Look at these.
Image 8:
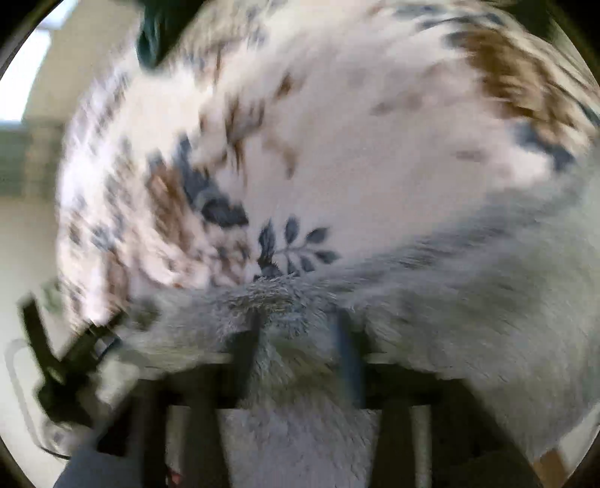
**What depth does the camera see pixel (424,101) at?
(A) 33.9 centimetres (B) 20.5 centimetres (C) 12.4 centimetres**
(C) 12.4 centimetres

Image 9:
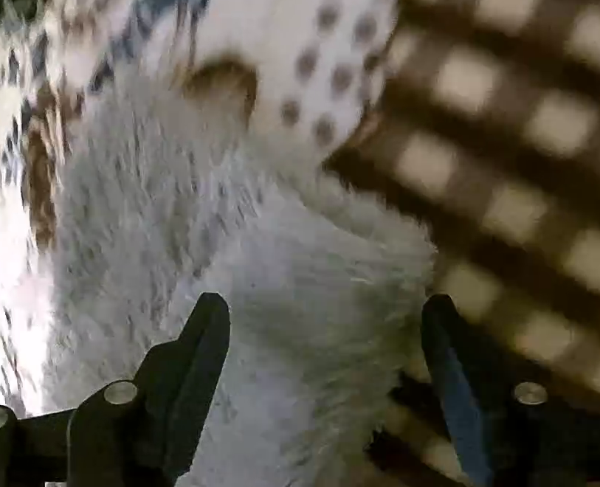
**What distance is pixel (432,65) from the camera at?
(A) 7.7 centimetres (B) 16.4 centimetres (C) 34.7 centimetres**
(B) 16.4 centimetres

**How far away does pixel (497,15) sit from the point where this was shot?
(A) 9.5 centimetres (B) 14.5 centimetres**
(B) 14.5 centimetres

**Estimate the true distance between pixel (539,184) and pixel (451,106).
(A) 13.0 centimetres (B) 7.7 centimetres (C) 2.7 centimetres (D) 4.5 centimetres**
(D) 4.5 centimetres

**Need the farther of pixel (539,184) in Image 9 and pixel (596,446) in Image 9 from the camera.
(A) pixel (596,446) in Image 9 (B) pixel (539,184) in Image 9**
(B) pixel (539,184) in Image 9

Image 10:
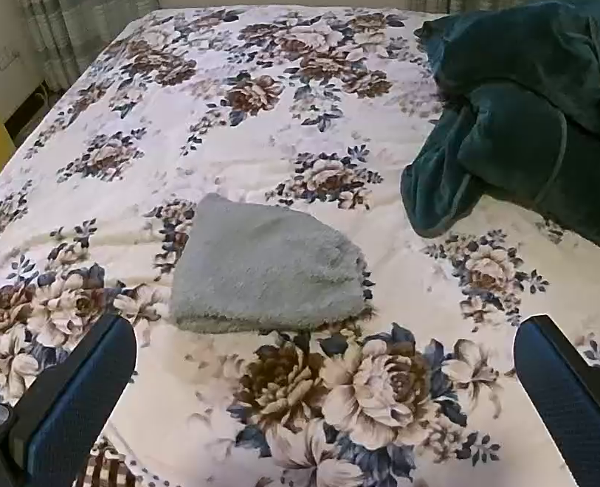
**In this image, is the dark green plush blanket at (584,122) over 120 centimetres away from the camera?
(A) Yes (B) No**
(B) No

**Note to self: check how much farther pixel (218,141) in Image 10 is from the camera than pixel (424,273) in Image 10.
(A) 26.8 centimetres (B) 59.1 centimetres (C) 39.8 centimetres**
(A) 26.8 centimetres

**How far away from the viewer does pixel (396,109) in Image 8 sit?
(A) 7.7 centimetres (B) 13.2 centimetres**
(B) 13.2 centimetres

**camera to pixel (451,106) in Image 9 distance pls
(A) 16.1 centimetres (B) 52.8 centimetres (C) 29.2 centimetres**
(A) 16.1 centimetres

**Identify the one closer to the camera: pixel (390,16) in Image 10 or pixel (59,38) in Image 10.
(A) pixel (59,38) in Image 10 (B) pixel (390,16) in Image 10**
(B) pixel (390,16) in Image 10

